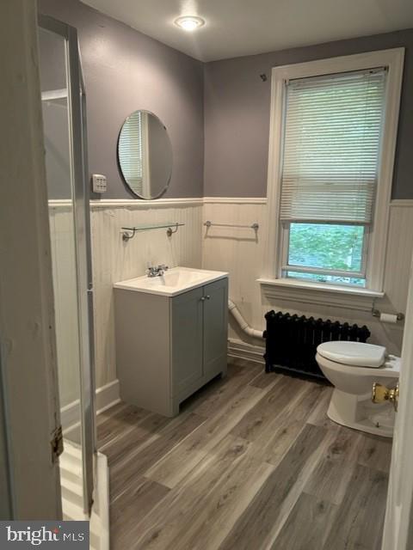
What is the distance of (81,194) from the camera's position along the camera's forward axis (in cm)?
152

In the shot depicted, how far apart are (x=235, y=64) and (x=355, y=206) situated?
149 centimetres

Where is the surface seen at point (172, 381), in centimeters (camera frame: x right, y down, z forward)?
(-21, 67, 257)

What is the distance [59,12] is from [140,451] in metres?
2.42

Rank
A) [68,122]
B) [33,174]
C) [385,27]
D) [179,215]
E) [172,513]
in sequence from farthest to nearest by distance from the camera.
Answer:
[179,215]
[385,27]
[172,513]
[68,122]
[33,174]

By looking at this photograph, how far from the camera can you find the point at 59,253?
137cm

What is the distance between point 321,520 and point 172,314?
4.28ft

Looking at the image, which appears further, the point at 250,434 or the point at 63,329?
the point at 250,434

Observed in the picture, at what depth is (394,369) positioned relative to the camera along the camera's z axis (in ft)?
8.04

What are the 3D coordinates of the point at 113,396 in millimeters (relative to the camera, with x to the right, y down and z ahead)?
(-634, 827, 2775)

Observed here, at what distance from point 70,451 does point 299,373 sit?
2.15 meters

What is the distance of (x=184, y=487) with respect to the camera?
2.00 metres

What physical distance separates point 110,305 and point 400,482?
7.25ft

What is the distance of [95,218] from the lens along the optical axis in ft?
8.26

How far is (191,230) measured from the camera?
3.47m

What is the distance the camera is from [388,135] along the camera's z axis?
276cm

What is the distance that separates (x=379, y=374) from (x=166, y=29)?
2.55 metres

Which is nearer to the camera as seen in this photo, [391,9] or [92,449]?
[92,449]

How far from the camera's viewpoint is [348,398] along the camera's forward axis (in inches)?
101

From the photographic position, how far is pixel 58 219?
1.33m

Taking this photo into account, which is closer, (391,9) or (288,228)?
(391,9)

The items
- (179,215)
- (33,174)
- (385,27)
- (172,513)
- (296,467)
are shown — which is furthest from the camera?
(179,215)

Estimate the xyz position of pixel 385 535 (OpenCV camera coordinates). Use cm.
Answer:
(42, 62, 97)
